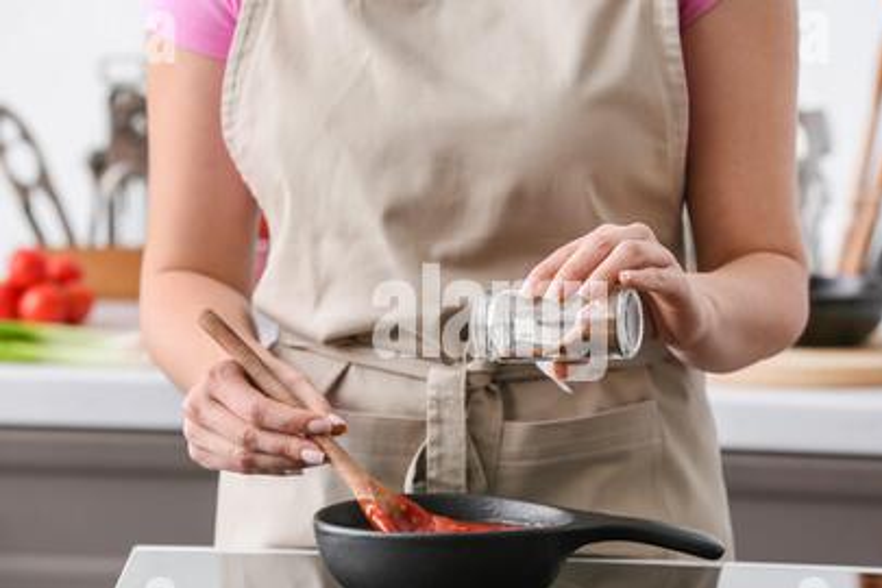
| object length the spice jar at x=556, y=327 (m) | 0.1 |
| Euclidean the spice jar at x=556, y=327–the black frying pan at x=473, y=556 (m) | 0.2 |
